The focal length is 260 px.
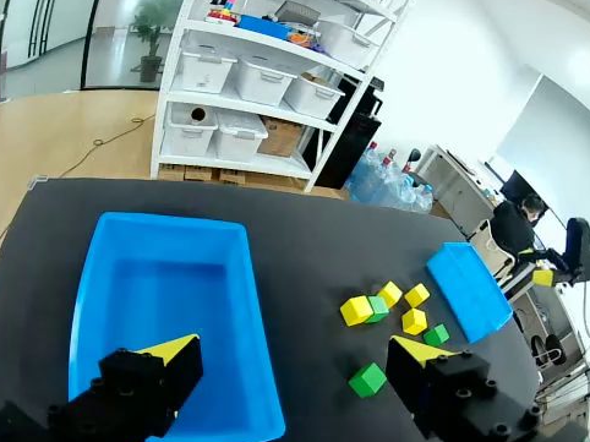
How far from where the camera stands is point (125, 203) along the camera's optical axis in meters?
0.330

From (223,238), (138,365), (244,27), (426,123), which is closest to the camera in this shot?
(138,365)

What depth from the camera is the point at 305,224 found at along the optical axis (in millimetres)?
461

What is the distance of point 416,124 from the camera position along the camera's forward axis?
7.386 feet

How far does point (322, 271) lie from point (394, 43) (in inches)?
84.75

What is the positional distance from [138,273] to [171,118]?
1.298 m

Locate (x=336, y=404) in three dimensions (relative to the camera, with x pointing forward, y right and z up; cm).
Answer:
(24.2, 4.9, -21.2)

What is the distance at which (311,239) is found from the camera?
17.24 inches

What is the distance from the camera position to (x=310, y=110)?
1.462 metres

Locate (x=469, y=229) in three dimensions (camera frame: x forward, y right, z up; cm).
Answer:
(239.2, 193.2, -4.9)

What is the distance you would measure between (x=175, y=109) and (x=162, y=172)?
0.400 metres

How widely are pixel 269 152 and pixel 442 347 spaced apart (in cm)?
160.5

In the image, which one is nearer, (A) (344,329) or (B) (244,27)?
(A) (344,329)

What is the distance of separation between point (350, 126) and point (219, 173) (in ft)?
3.102

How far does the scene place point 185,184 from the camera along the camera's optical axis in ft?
1.353

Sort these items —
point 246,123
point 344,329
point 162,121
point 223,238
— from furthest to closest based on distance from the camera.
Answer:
point 246,123
point 162,121
point 344,329
point 223,238

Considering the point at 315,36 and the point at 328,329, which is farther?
the point at 315,36

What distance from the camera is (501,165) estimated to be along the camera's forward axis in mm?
2577

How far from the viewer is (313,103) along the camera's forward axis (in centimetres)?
142.8

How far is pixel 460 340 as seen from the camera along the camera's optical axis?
40.0 cm

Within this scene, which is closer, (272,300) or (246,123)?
(272,300)

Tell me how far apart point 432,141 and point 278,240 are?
8.865 ft

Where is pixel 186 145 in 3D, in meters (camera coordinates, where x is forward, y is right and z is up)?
(1.368, -0.625, 0.453)
